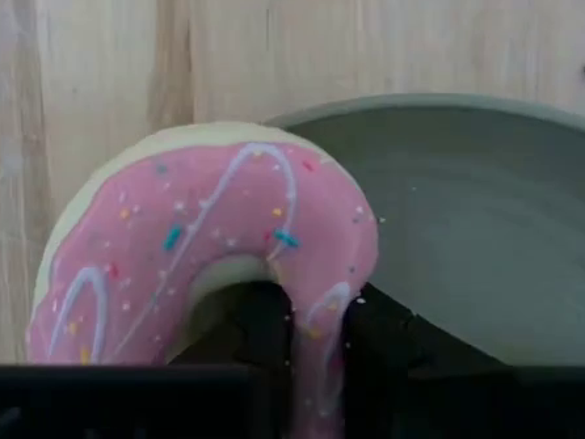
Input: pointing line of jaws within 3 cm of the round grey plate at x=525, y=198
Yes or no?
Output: No
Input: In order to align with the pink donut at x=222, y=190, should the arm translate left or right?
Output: Left
